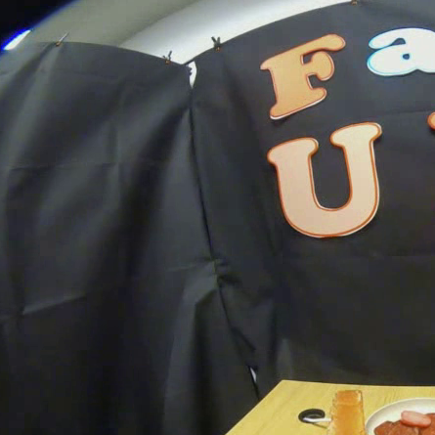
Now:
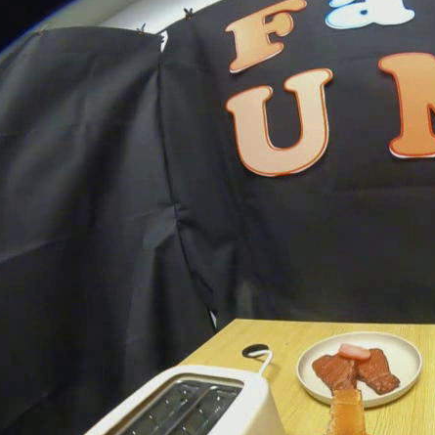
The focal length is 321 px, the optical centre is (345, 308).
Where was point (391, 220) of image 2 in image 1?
out of view
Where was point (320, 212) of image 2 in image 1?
[369, 274]
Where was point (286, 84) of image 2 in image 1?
[333, 137]
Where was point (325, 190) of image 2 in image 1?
[375, 254]
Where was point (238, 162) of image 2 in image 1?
[282, 219]
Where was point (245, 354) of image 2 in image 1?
[302, 419]
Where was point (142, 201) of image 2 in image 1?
[181, 254]
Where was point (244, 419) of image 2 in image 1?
out of view
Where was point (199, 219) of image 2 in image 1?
[239, 275]
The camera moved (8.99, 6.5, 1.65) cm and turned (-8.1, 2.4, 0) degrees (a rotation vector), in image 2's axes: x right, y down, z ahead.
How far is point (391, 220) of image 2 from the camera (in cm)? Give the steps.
In image 1: out of view, so can't triangulate
Depth by eye ≈ 71.8 cm
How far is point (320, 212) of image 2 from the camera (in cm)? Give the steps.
In image 1: (369, 274)
Lens distortion: too large to triangulate
Depth by eye ≈ 76.9 cm
